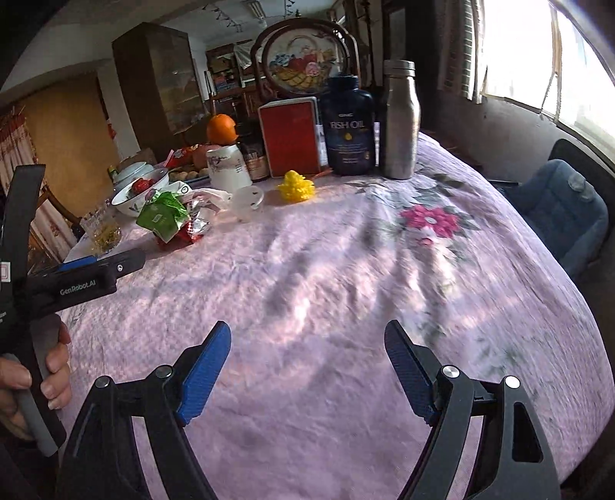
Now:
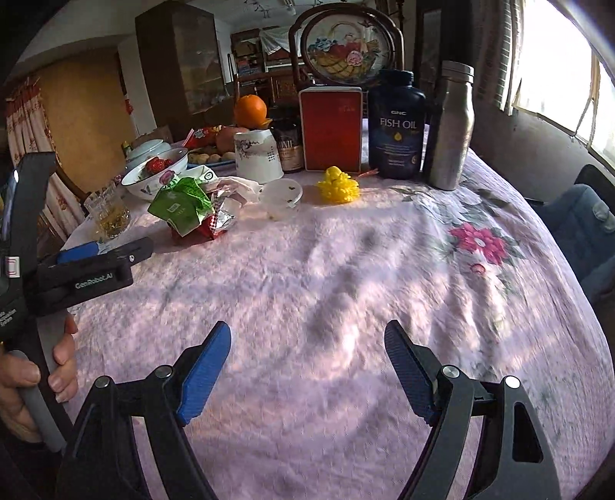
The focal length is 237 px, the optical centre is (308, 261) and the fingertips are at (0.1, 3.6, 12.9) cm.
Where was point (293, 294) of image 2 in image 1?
[255, 279]
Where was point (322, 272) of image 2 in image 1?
[280, 259]
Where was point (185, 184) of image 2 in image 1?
[164, 197]
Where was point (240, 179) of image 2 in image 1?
[211, 190]
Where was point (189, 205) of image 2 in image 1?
[169, 214]
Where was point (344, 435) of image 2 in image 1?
[297, 391]
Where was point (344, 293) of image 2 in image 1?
[297, 273]
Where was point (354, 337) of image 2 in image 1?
[305, 308]
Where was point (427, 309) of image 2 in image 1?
[373, 280]
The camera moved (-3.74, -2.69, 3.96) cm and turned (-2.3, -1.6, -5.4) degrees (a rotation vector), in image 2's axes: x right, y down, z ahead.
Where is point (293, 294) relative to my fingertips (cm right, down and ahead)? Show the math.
In image 1: (255, 279)
Lens distortion: small
With the camera's turn undone = (255, 279) rotated by (2.3, 1.6, 5.4) degrees = (261, 265)
Parallax in x = 261 - 293 = -32 px
Pixels from centre = 261 - 308 = -47 px
Depth = (focal length * move right - pixels from centre * move ahead) / parallax = (237 * (-3.74) - (-47) * 3.96) / (-32) = (-886.38 - (-186.12)) / (-32) = -700.26 / (-32) = 21.9 cm
Right of the camera = (x - centre x) * depth / focal length = (293 - 308) * 21.9 / 237 = -1.4 cm
Down from the camera = (y - centre y) * depth / focal length = (294 - 261) * 21.9 / 237 = 3.0 cm
From the fingertips = (right, down, depth) - fingertips = (-1.4, 3.0, 21.9) - (0.1, 3.6, 12.9) = (-1.5, -0.6, 9.0) cm
Between the fingers? no
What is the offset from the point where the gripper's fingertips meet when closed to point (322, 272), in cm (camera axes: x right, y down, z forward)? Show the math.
In image 1: (280, 259)
Lens distortion: small
With the camera's turn undone = (280, 259) rotated by (2.3, 1.6, 5.4) degrees = (287, 247)
Parallax in x = 287 - 322 = -35 px
Pixels from centre = 287 - 308 = -21 px
Depth = (focal length * move right - pixels from centre * move ahead) / parallax = (237 * (-3.74) - (-21) * 3.96) / (-35) = (-886.38 - (-83.16)) / (-35) = -803.22 / (-35) = 22.9 cm
Right of the camera = (x - centre x) * depth / focal length = (322 - 308) * 22.9 / 237 = 1.4 cm
Down from the camera = (y - centre y) * depth / focal length = (272 - 261) * 22.9 / 237 = 1.1 cm
From the fingertips = (right, down, depth) - fingertips = (1.4, 1.1, 22.9) - (0.1, 3.6, 12.9) = (1.3, -2.5, 10.0) cm
Between the fingers? no
